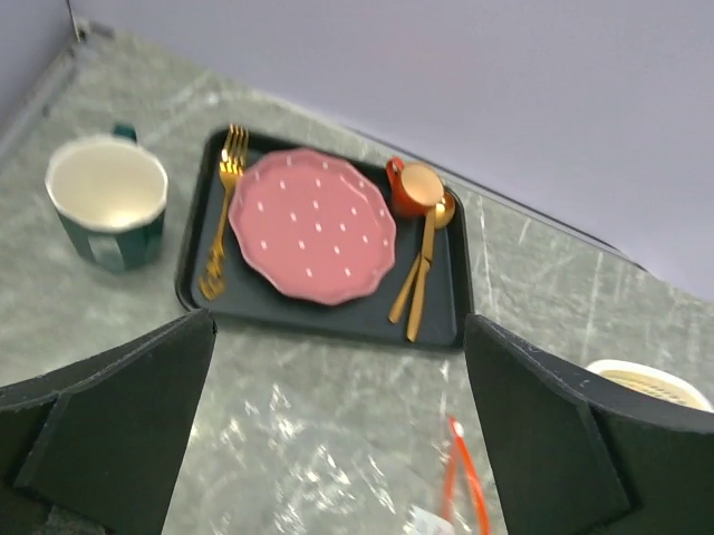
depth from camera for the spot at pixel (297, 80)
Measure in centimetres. Its depth is about 55.8 cm.
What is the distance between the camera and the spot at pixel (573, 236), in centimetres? It's about 70.8 cm away.
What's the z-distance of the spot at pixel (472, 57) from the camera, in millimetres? Approximately 487 mm.
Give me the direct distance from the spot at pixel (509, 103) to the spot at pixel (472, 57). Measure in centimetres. About 7.9 cm, straight-line.
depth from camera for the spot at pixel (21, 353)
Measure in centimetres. Its depth is about 36.2 cm.
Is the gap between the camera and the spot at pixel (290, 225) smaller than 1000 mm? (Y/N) Y.
